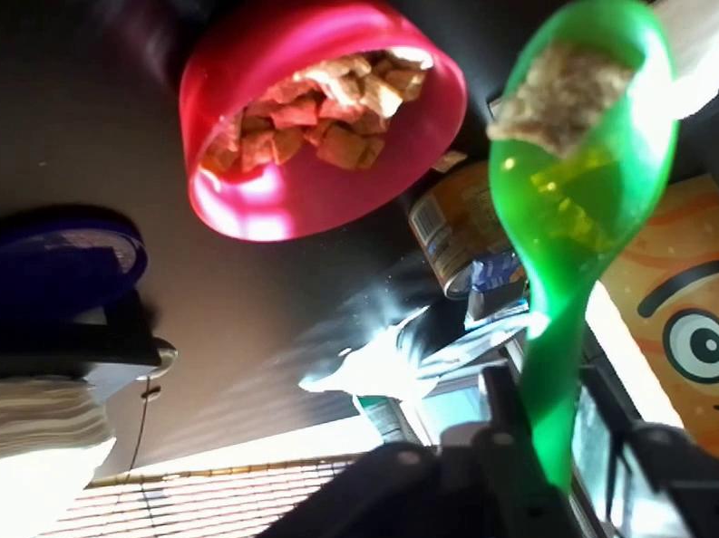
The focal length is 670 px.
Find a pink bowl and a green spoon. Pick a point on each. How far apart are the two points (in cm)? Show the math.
Pink bowl: pixel (298, 197), depth: about 32.3 cm
Green spoon: pixel (577, 202), depth: about 13.2 cm
Offset in the image plane: about 10.0 cm
Depth offset = 32.3 - 13.2 = 19.1 cm
Distance = sqrt(offset in the image plane^2 + depth offset^2) = sqrt(10.0^2 + 19.1^2) = 21.6 cm
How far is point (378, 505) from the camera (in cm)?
10.5
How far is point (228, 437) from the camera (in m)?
0.81
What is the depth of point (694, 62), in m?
0.44
